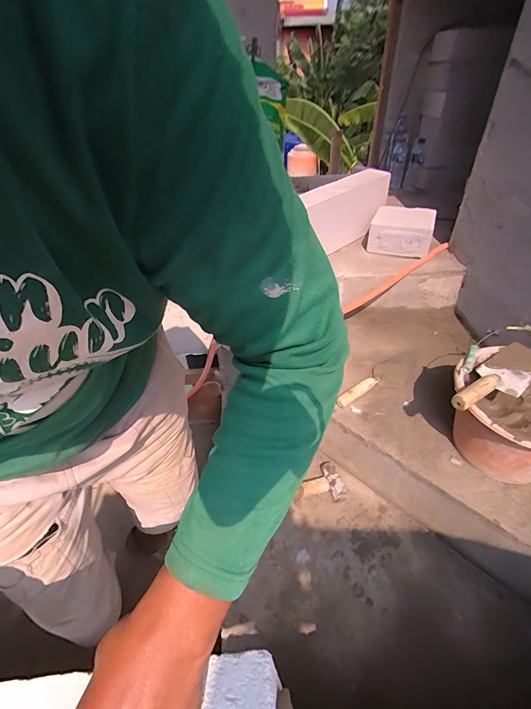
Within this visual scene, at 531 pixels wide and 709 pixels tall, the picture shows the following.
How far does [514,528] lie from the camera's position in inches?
27.19

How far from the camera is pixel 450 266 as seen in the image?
113.0 centimetres

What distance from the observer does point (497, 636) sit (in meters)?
0.689

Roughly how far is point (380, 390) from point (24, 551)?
841mm

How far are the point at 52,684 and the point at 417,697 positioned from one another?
0.659 meters

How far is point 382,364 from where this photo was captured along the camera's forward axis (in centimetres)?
105.5

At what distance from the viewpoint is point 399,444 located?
864 millimetres

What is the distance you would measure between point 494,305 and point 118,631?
1092 millimetres

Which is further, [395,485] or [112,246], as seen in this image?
[395,485]

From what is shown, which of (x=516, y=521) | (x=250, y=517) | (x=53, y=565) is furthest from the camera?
(x=516, y=521)

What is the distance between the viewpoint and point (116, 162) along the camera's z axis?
0.159 metres

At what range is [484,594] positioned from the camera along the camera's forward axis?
2.449 ft

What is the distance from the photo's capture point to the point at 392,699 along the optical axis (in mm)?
643

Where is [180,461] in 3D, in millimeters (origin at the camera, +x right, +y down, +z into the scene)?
(-156, 197, 659)

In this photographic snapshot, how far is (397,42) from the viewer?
1445 mm

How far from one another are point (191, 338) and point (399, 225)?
32.08 inches

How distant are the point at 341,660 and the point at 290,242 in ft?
2.726

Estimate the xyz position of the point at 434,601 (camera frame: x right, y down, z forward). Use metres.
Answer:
(0.358, 0.522, 0.758)

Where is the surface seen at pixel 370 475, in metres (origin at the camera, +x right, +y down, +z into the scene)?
(0.278, 0.317, 0.941)

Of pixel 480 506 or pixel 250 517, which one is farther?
pixel 480 506

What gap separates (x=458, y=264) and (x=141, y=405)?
41.98 inches

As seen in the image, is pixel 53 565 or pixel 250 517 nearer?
pixel 250 517

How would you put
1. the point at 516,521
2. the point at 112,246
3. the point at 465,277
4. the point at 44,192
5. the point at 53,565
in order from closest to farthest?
the point at 44,192
the point at 112,246
the point at 53,565
the point at 516,521
the point at 465,277
